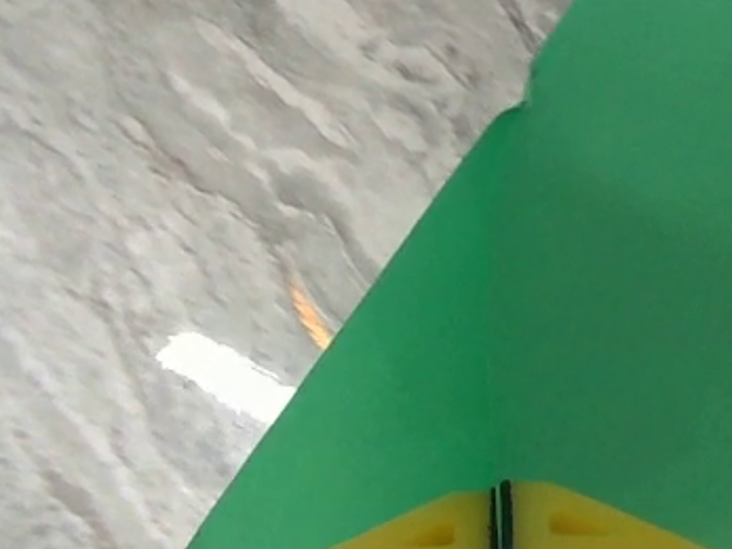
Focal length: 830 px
(1) Determine whether the surface at (519, 353) is positioned farther from the camera than the surface at (47, 345).
Solution: No
(2) Depth of the surface at (705, 467) from the viewer?
Solution: Roughly 11.5 cm
(3) Depth estimate for the surface at (275, 121), please.
Solution: Roughly 13.4 cm
(4) For this image, determine the depth of the surface at (690, 427).
Solution: Roughly 11.5 cm
(5) How far is it from the surface at (619, 277) over to the surface at (275, 121)?
Solution: Roughly 6.0 cm
(6) the depth at the surface at (619, 277)?
Solution: Roughly 11.7 cm
(7) distance camera the surface at (636, 231)
Solution: Roughly 11.6 cm
